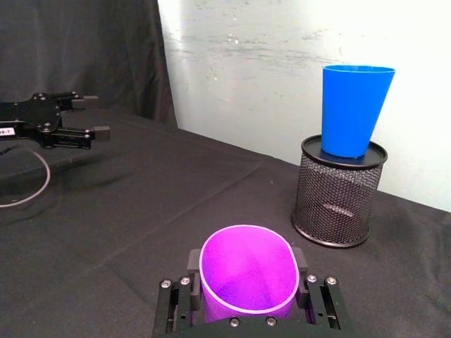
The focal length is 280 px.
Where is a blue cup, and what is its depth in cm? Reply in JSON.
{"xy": [352, 108], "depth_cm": 24.8}
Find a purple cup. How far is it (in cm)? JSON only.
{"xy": [246, 278], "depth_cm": 16.9}
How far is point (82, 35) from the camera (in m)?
0.755
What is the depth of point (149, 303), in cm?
23.2
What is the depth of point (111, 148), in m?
0.549
